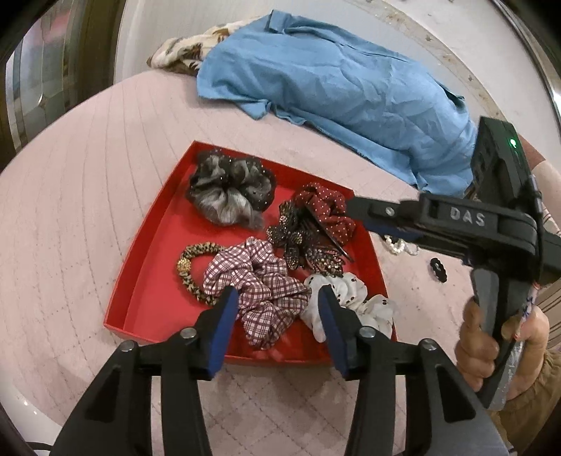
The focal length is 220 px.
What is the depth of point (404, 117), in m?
0.469
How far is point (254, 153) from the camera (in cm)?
33.6
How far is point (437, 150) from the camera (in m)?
0.513
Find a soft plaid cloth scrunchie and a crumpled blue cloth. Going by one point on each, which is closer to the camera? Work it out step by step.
Soft plaid cloth scrunchie: at (259, 291), depth ≈ 14.5 cm
Crumpled blue cloth: at (333, 88), depth ≈ 44.5 cm
Compare the depths: 14.5 < 44.5
Closer to the camera: soft plaid cloth scrunchie
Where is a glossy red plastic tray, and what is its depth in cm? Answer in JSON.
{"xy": [147, 267], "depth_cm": 15.8}
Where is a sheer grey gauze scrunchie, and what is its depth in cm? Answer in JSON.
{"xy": [228, 189], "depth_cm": 20.6}
